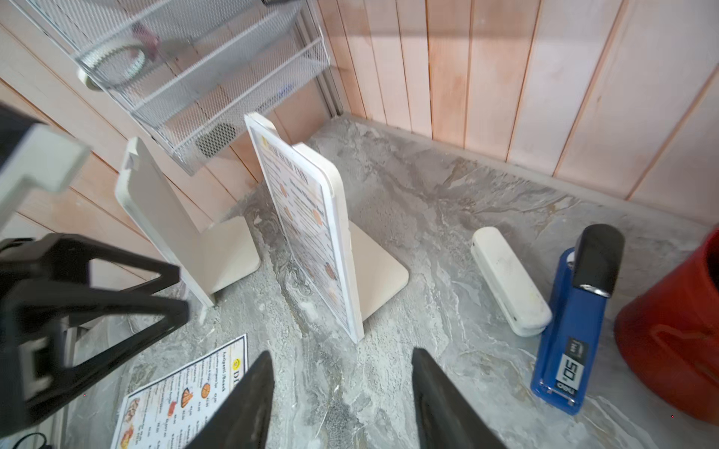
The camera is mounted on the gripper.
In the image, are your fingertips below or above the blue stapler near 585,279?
below

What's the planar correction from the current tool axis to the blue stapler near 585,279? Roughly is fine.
0.21 meters right, then 0.05 meters down

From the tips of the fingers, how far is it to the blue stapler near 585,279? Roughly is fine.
approximately 0.24 meters

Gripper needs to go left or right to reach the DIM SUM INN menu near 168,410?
left

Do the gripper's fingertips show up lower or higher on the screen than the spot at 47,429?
higher

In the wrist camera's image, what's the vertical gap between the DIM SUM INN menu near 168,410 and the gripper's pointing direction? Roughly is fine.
0.28 meters down

